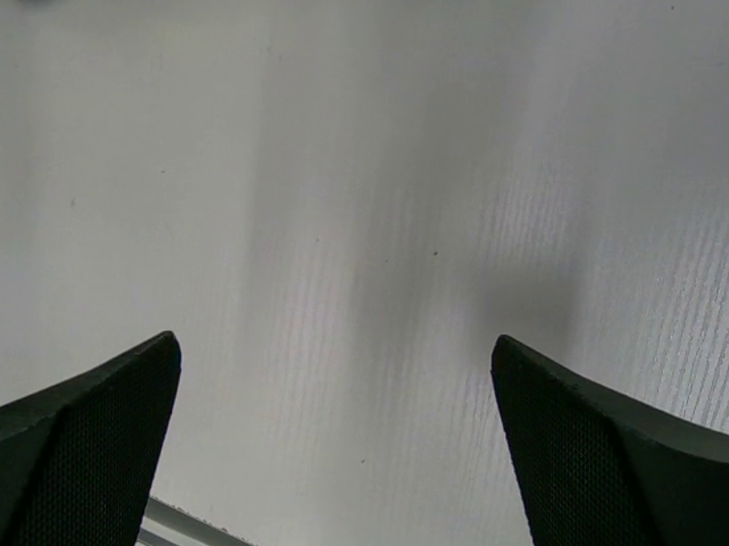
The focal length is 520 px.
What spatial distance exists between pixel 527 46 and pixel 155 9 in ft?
0.64

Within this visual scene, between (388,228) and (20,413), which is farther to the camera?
(388,228)

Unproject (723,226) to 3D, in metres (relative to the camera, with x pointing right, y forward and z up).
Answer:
(0.128, 0.188, 0.016)

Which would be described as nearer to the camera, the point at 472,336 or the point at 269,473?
the point at 472,336

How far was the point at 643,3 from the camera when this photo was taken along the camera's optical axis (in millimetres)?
193

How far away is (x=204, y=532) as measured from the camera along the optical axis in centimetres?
28.9

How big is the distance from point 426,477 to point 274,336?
3.92 inches

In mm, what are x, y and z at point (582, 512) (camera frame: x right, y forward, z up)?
(40, 95, -44)

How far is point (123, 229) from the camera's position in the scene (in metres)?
0.29

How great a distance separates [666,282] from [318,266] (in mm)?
145

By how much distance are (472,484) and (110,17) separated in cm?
31.1

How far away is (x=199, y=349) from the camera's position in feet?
0.92

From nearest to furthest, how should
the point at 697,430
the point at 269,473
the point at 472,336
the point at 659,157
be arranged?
the point at 697,430
the point at 659,157
the point at 472,336
the point at 269,473

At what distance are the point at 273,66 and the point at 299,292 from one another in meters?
0.11

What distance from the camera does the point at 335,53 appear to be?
23.8 cm

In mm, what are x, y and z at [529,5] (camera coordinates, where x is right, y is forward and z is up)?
(65, 206, 105)

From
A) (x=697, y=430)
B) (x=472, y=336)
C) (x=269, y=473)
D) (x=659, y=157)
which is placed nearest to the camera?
(x=697, y=430)

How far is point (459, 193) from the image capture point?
222 mm

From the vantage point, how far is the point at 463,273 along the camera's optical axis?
0.22 meters

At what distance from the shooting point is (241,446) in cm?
27.4

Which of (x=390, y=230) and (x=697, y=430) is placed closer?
(x=697, y=430)

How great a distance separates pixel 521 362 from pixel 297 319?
147 millimetres

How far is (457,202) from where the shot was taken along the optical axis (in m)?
0.22
